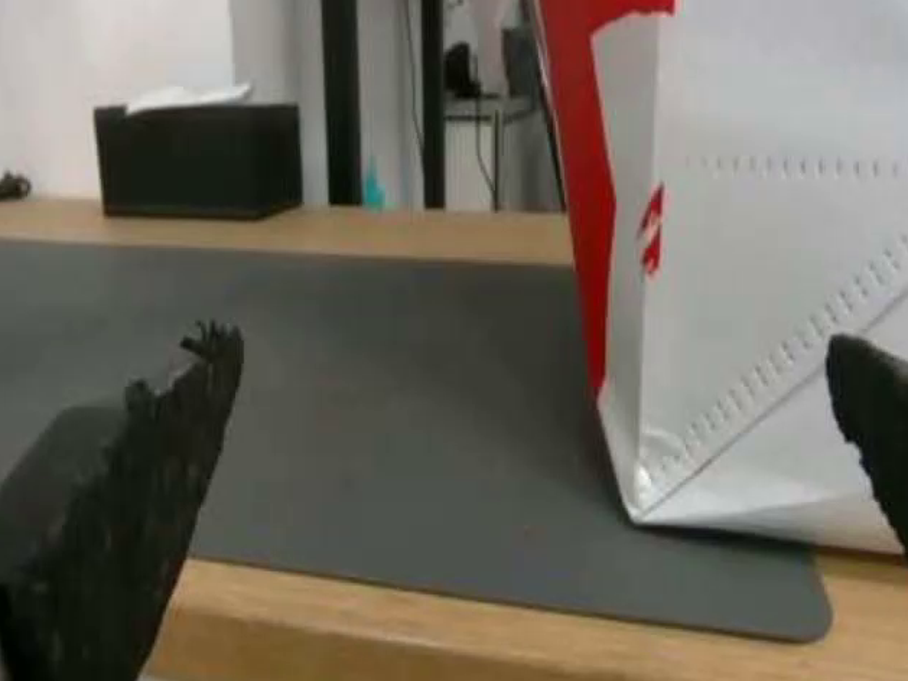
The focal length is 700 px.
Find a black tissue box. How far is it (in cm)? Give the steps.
Pixel: (220, 159)
Edge pixels: (100, 161), (300, 161)
Size in the image = 300 − 100 = 200 px
Real size ≈ 22.5 cm
Distance = focal length × real size ÷ size in the image = 700 × 22.5 ÷ 200 = 78.8 cm
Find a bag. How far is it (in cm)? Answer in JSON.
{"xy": [861, 72], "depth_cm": 21.9}
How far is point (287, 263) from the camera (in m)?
0.601
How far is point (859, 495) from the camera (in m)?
0.242
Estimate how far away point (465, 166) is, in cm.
194.4
